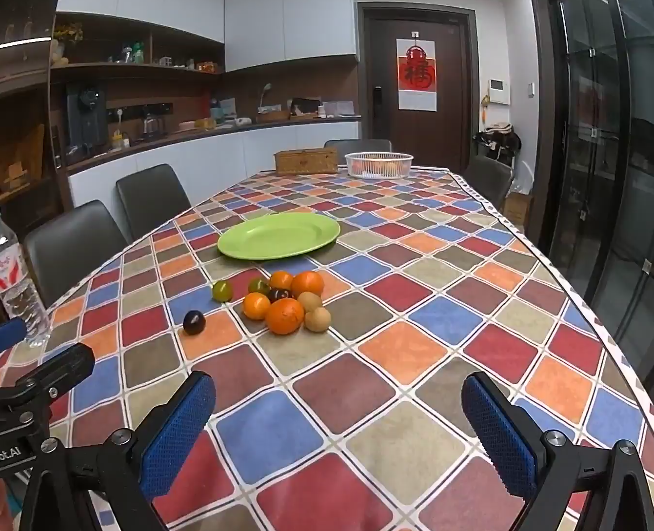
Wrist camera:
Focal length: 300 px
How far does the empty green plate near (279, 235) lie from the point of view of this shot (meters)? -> 0.560 meters.
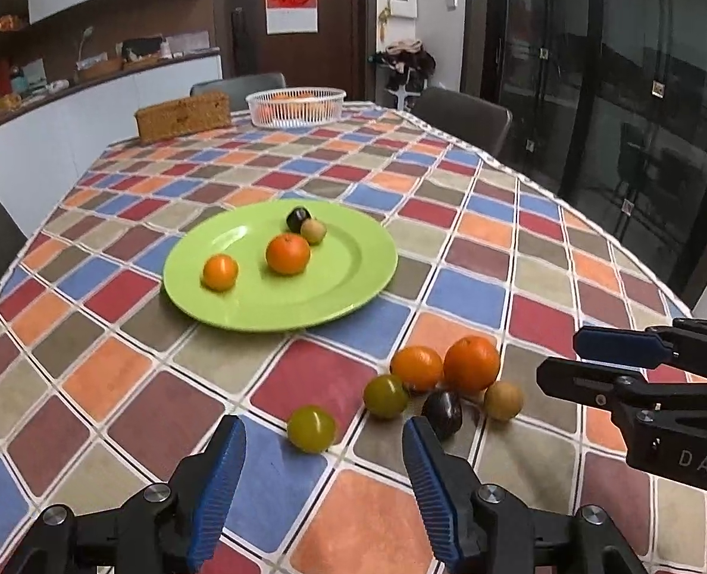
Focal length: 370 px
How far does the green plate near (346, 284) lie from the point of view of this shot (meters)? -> 0.312 meters.
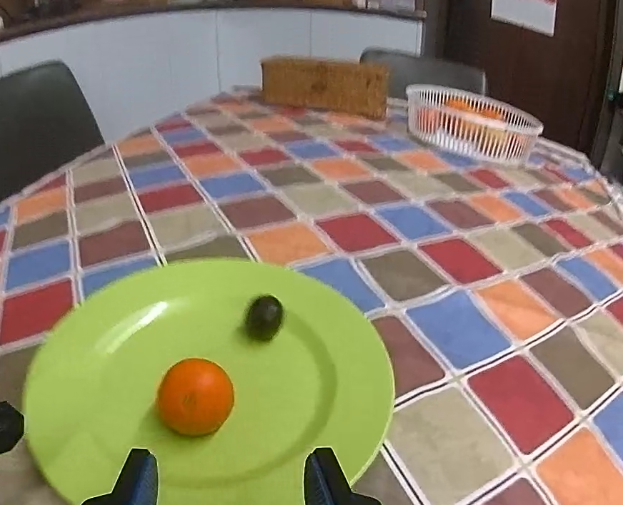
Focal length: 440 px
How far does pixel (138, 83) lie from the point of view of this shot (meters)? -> 1.369 meters.
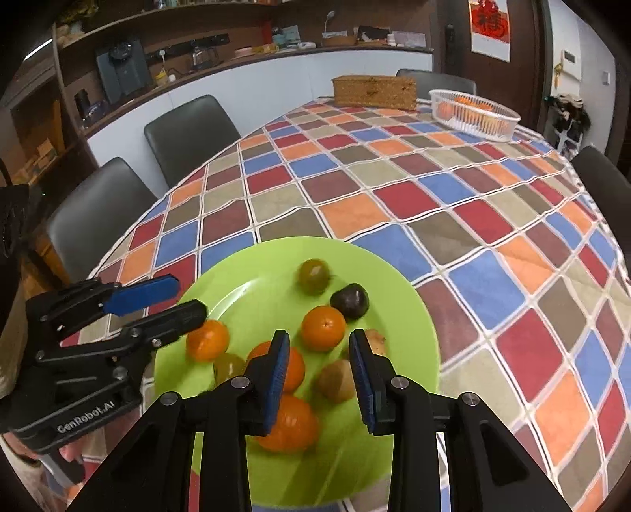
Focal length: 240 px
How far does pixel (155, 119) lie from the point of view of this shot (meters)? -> 0.626 meters.
